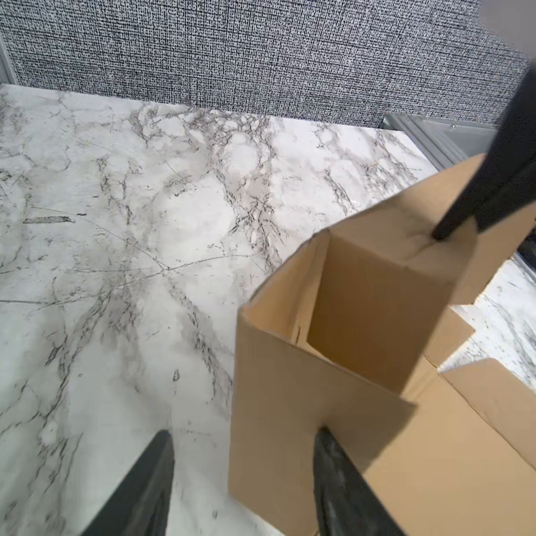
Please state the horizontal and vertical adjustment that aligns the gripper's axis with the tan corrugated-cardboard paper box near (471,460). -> 0.167 metres to the right, 0.121 metres down
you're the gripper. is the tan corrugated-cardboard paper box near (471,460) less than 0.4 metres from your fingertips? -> Yes
